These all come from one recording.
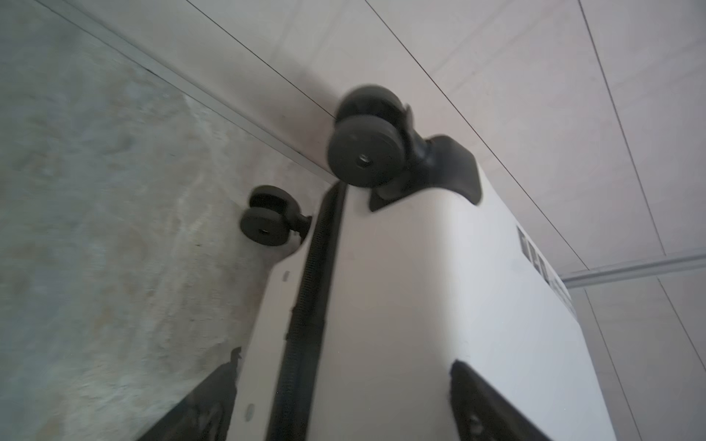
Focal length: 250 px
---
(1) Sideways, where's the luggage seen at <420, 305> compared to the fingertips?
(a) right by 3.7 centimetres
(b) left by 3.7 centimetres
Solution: a
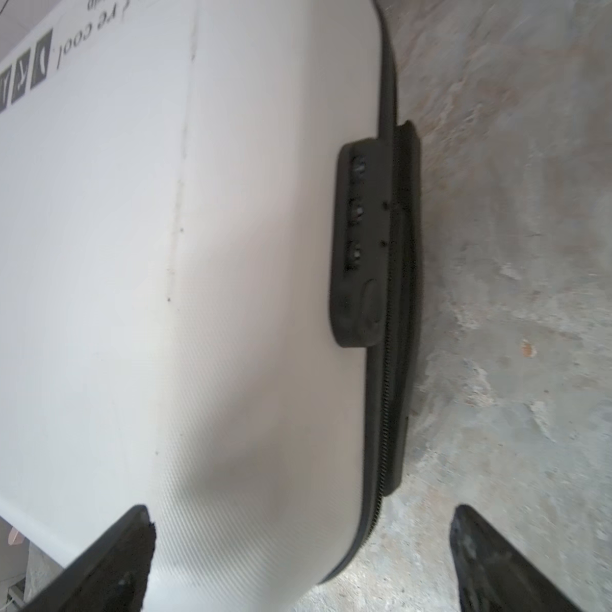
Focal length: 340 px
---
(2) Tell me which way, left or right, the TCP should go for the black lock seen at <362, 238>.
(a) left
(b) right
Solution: b
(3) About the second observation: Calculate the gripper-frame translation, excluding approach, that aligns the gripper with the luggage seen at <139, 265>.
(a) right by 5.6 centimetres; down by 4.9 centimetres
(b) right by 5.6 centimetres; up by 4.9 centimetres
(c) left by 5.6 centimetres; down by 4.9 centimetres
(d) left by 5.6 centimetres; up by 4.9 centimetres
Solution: d
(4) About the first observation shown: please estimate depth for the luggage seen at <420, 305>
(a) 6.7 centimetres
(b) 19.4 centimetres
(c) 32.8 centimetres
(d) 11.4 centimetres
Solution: d
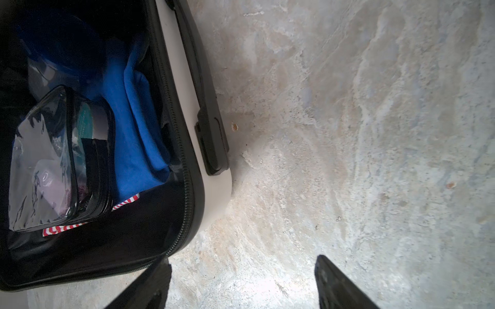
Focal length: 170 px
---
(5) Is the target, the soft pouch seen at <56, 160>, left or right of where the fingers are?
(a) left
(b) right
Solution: a
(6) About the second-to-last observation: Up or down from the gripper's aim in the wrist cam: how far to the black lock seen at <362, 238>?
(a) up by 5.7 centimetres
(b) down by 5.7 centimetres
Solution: a
